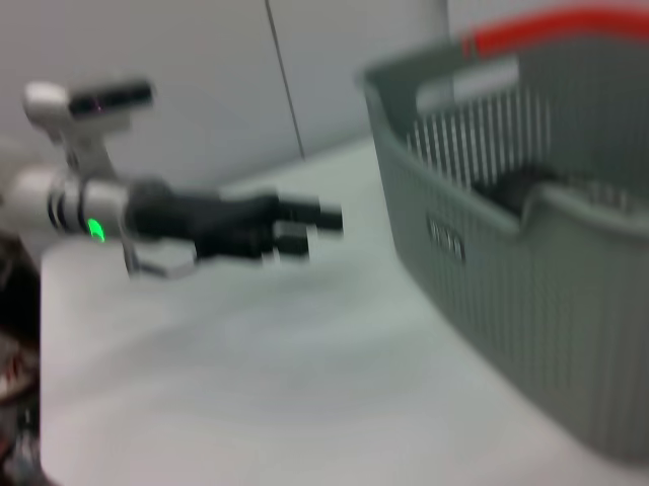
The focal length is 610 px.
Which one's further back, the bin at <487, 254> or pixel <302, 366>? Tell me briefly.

It would be pixel <302, 366>.

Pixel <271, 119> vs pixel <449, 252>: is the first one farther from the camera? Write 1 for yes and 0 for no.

1

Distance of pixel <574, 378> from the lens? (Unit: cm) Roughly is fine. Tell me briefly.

I'd estimate 37 centimetres.

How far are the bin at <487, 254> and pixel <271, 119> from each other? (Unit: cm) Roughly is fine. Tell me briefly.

approx 54 centimetres

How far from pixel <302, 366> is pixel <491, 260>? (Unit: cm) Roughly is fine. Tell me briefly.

Best guess: 20 centimetres.

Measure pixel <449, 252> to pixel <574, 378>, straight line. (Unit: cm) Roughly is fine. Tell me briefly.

Straight line: 13 centimetres.

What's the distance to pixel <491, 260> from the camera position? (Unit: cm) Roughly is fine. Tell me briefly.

I'd say 40 centimetres.

